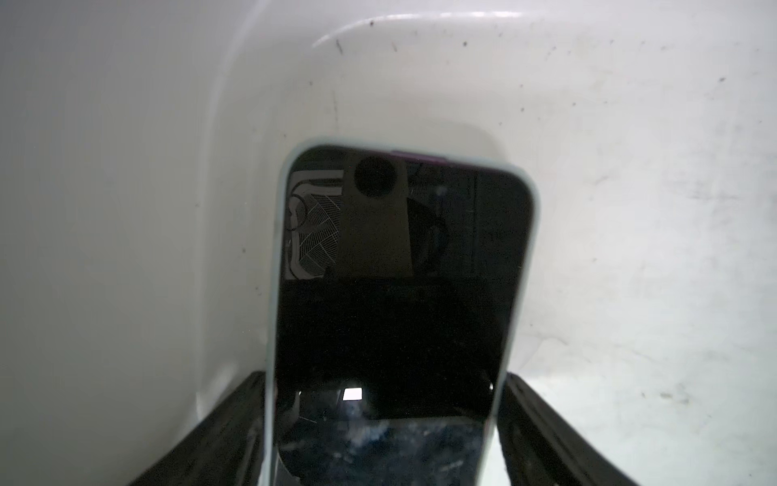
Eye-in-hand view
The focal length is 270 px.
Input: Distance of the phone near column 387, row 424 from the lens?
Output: 0.082 meters
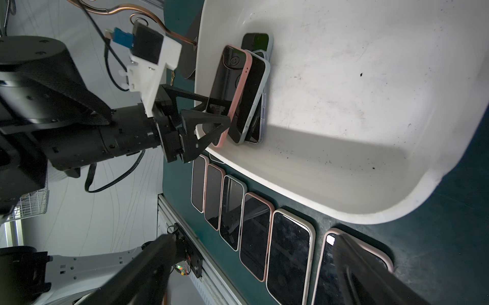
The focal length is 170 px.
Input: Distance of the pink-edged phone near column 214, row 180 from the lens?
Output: 0.430 meters
